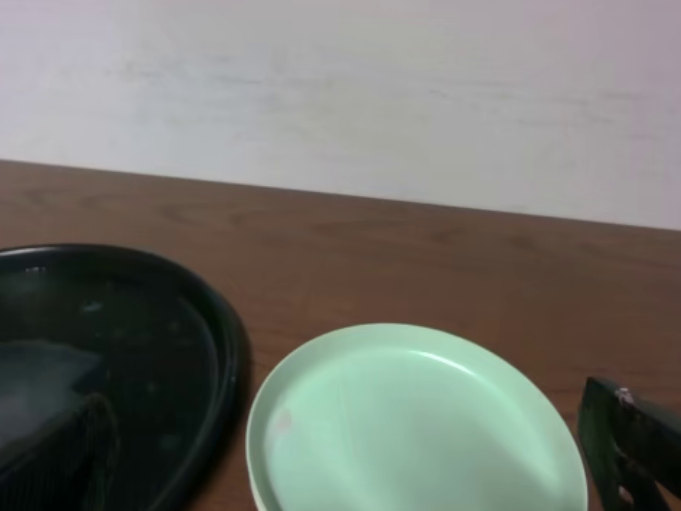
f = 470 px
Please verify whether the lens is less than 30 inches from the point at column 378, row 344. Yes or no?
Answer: Yes
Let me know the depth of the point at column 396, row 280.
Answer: In this image, the depth of the point at column 396, row 280 is roughly 17.9 inches.
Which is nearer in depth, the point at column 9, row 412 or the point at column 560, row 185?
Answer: Comparing how far the point at column 9, row 412 and the point at column 560, row 185 are from the camera, the nearer is the point at column 9, row 412.
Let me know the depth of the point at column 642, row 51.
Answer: From the viewpoint of this photo, the point at column 642, row 51 is 19.5 inches away.
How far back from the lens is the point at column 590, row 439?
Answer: The z-distance from the camera to the point at column 590, row 439 is 3.6 inches.
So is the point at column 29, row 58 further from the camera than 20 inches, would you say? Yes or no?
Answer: Yes
